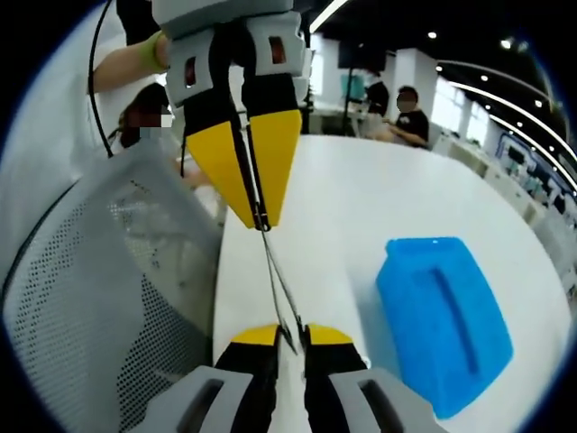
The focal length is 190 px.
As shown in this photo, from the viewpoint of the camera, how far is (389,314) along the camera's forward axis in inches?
6.09

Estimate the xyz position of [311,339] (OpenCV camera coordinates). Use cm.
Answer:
(1.0, 5.4, 8.3)

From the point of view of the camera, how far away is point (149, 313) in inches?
4.89

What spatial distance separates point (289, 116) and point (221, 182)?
0.04 m

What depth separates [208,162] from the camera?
0.231 feet

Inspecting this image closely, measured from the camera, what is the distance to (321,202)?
0.30 metres

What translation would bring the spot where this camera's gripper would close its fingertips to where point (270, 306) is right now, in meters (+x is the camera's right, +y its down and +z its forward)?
(-0.023, 0.010, 0.045)

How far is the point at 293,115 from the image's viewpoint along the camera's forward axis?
2.59 inches

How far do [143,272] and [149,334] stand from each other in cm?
5.6

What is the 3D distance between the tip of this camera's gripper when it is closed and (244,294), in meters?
0.07

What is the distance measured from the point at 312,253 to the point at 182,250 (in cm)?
14.9

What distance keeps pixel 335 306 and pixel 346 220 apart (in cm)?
13.8

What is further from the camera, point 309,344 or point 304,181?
point 304,181

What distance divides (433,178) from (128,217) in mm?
678

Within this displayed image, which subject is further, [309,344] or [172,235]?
[172,235]

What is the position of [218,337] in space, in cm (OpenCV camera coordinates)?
(-6.4, 9.5, 14.2)

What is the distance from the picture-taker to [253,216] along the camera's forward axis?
0.08 m

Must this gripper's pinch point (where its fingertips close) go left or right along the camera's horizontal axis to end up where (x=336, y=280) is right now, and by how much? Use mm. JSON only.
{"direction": "right", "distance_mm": 45}

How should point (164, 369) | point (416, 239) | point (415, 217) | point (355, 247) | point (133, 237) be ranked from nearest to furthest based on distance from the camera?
point (164, 369) < point (133, 237) < point (416, 239) < point (355, 247) < point (415, 217)

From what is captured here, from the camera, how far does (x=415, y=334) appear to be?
0.11 metres

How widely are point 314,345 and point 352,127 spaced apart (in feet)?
7.58

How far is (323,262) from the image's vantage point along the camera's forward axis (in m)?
0.21

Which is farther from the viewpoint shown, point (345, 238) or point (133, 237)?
point (345, 238)

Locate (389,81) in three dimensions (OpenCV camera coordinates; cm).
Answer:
(201.4, -303.7, 259.5)

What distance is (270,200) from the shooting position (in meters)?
0.08

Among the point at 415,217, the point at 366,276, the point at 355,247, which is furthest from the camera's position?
the point at 415,217

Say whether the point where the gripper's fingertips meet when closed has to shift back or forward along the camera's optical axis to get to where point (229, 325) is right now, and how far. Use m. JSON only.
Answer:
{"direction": "forward", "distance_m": 0.028}
